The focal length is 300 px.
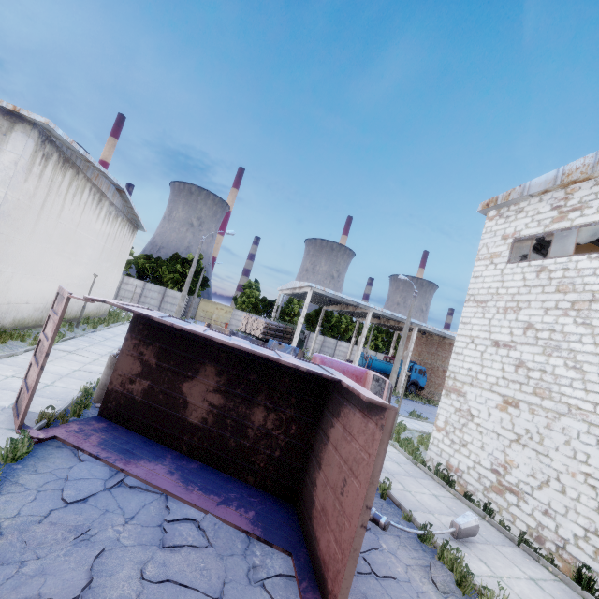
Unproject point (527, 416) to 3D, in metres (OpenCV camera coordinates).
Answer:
(6.93, 3.57, 9.11)

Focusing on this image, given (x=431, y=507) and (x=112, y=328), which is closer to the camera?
(x=431, y=507)

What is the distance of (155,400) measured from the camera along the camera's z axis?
7531mm

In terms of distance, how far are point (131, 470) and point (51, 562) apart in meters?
2.14

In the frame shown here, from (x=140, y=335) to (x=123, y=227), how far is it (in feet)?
59.6

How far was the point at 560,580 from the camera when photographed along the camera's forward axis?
693cm

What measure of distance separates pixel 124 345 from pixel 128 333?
33cm

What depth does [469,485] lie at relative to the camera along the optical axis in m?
10.1

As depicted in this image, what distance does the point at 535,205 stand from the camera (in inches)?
434

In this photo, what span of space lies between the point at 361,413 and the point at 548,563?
7107 mm

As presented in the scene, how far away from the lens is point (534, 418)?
8906 millimetres

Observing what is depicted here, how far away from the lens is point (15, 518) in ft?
14.3

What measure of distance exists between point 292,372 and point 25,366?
9339mm

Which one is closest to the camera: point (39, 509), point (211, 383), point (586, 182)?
point (39, 509)

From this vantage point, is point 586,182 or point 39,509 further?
point 586,182

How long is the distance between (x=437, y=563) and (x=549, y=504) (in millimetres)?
4355

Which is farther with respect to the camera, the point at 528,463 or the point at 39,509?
the point at 528,463

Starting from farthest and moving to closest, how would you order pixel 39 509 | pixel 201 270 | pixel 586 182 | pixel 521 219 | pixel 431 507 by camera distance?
pixel 201 270 > pixel 521 219 > pixel 586 182 > pixel 431 507 > pixel 39 509

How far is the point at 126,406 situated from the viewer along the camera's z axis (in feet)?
25.1

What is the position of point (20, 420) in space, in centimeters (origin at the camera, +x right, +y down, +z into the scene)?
(-573, 249, 614)

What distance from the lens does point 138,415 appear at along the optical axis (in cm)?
757

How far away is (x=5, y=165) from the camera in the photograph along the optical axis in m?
10.2

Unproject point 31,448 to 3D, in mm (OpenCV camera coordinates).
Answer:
(-5159, 2872, 5762)
